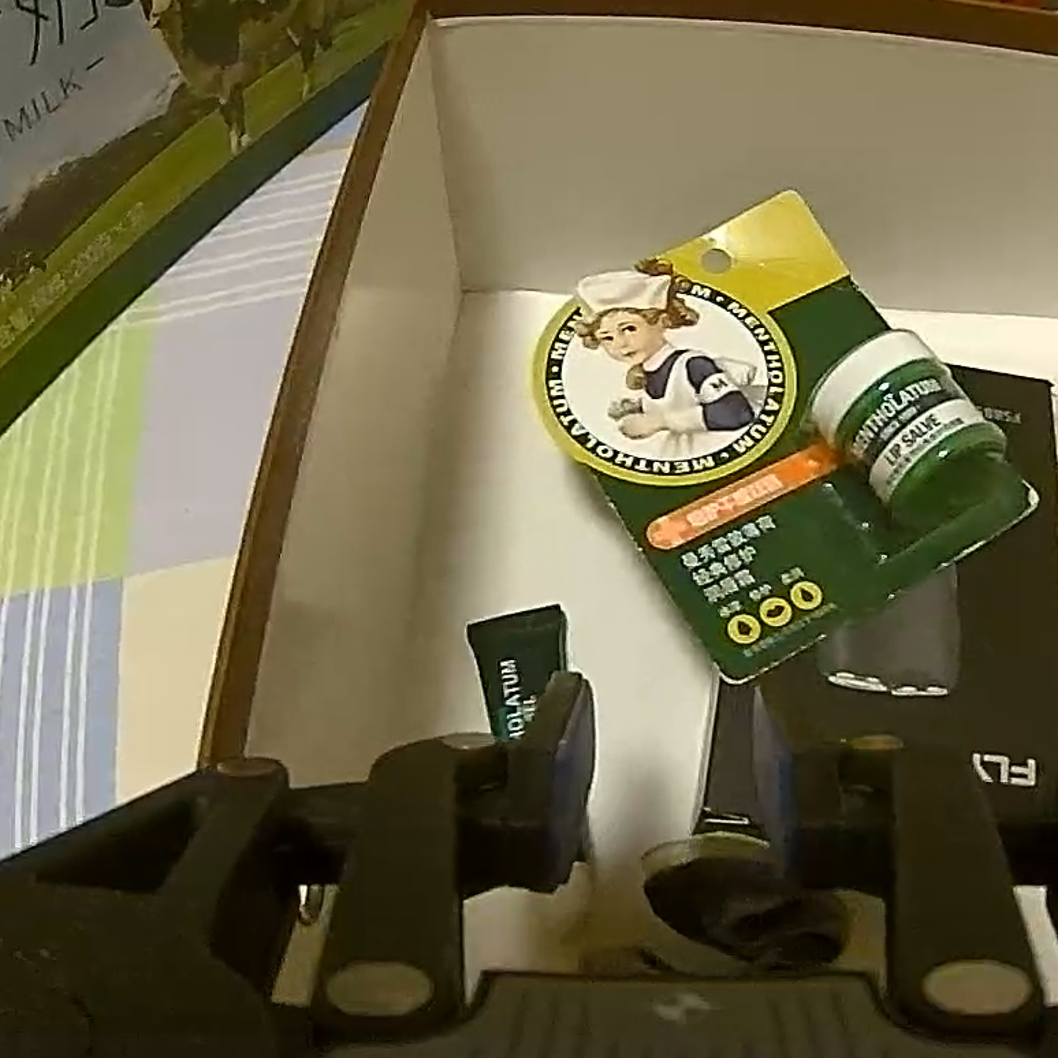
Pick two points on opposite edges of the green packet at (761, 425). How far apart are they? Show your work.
Real span ≈ 7.6 cm
Opposite edges: (623, 523), (897, 331)
Span in the image = √((897 − 623)² + (523 − 331)²) = 335 px
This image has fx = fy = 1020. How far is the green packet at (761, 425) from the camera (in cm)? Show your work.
Distance = focal length × real span / span in the image = 1020 × 7.6 / 335 = 23.1 cm
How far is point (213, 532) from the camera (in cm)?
27.4
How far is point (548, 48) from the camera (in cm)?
25.2
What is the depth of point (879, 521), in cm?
23.5
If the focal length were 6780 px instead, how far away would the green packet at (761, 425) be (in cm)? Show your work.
Distance = focal length × real span / span in the image = 6780 × 7.6 / 335 = 153.8 cm
